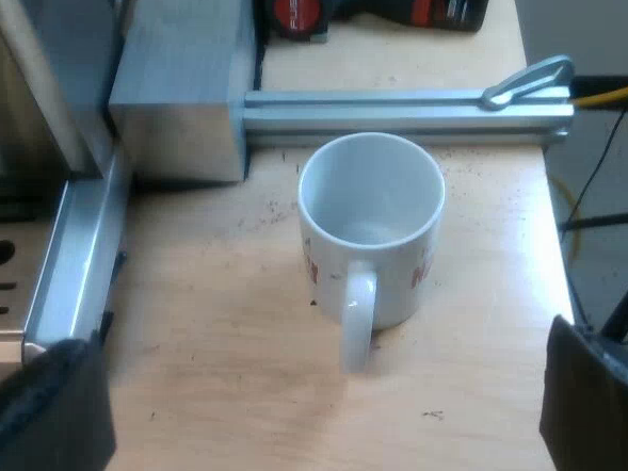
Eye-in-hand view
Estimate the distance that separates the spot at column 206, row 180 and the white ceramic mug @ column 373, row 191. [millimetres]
137 mm

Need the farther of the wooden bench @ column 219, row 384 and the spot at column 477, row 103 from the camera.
the spot at column 477, row 103

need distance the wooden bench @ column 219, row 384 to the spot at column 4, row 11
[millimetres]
233 mm

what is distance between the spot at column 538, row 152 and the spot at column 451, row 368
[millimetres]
190 mm

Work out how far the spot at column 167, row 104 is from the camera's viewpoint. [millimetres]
424 mm

